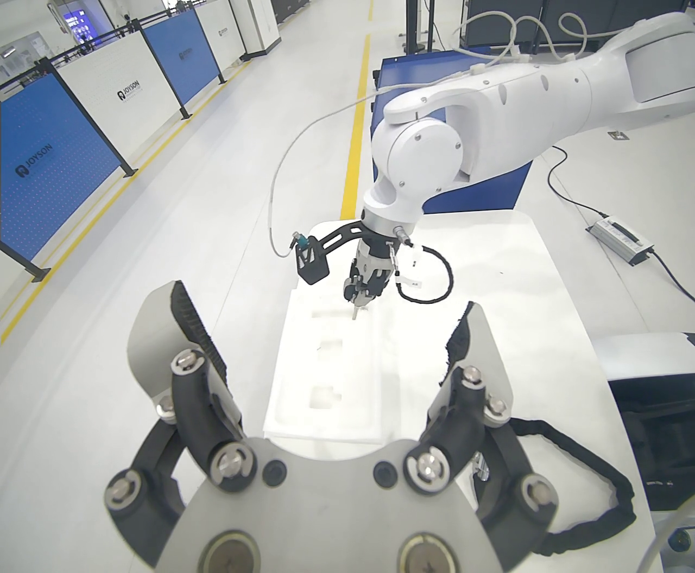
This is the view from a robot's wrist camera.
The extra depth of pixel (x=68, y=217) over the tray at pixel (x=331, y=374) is 177cm.
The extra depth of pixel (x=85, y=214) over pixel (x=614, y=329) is 142cm.
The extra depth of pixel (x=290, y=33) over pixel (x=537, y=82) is 546cm.
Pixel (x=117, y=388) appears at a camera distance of 126cm.
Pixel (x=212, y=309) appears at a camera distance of 146cm.
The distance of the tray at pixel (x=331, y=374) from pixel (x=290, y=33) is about 812cm.
